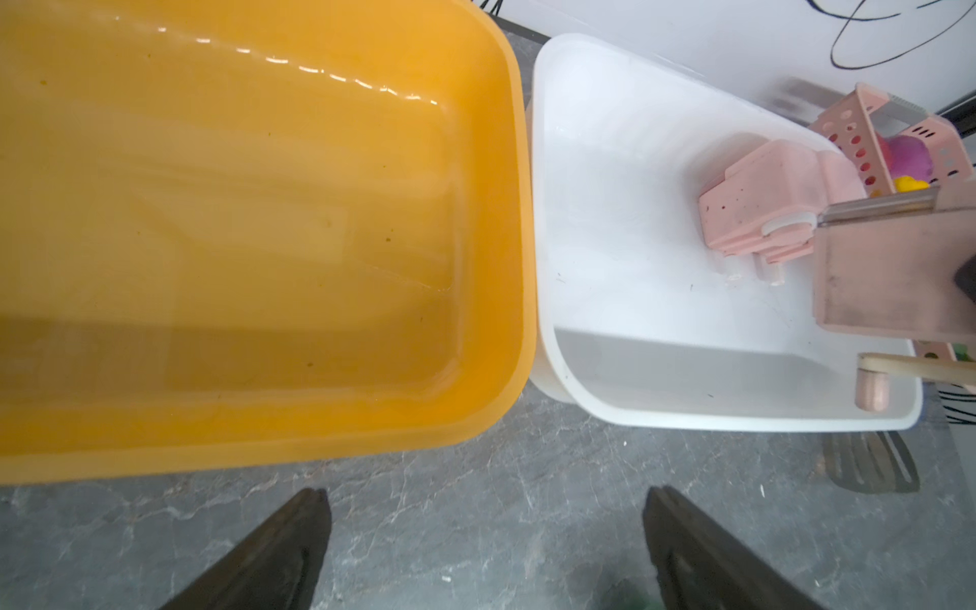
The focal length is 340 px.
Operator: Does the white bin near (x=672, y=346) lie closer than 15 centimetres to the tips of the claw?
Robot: No
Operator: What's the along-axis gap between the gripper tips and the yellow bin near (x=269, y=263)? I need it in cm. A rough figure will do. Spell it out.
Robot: Thirteen centimetres
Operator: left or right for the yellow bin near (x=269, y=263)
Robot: Left
